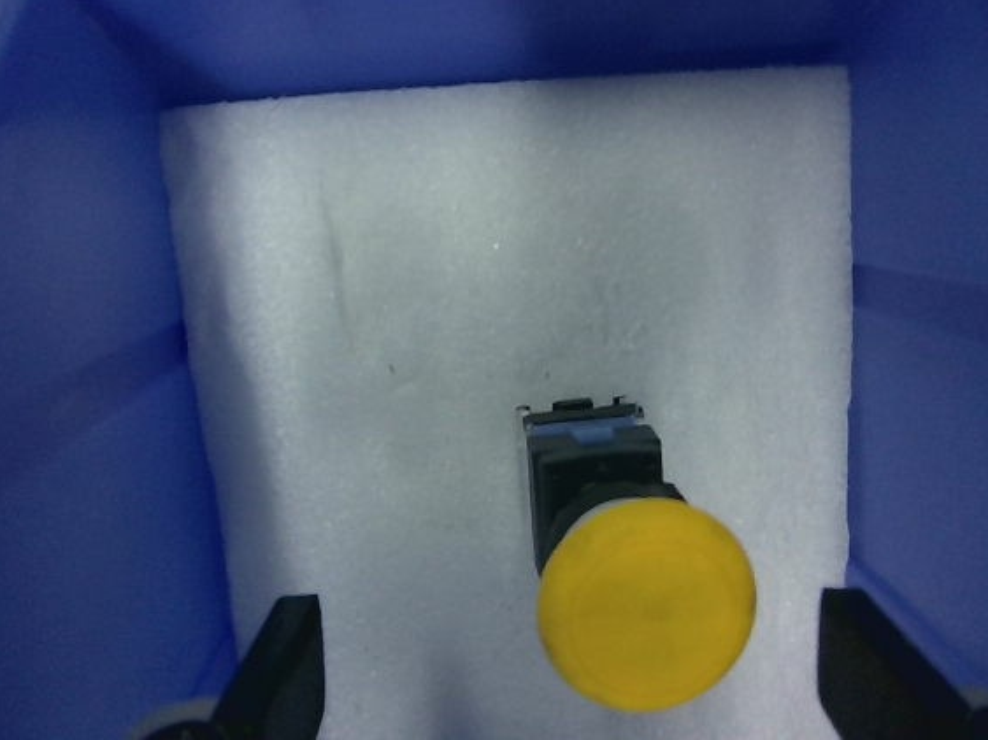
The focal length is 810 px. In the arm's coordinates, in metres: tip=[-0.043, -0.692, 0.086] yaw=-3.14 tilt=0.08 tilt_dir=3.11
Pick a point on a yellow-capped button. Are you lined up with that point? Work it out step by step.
Yellow-capped button: pixel (646, 605)
Spot straight below the gripper: (564, 613)
Error right in the picture ≈ 0.010 m
Error up in the picture ≈ 0.012 m
Picture right, in the arm's axes = (cos(yaw), sin(yaw)) = (cos(-3.14), sin(-3.14)) = (-1.000, -0.002)
Picture up, in the arm's axes = (-sin(yaw), cos(yaw)) = (0.002, -1.000)
Move = error right × picture right + error up × picture up = 0.010 × (-1.000, -0.002) + 0.012 × (0.002, -1.000) = (-0.010, -0.012) m
Target = tip + move = (-0.043, -0.692) + (-0.010, -0.012) = (-0.053, -0.704) m
Distance to move = √((-0.010)² + (-0.012)²) = 0.016 m
Lined up (within 0.02 m)? 0.016 < 0.02, so yes
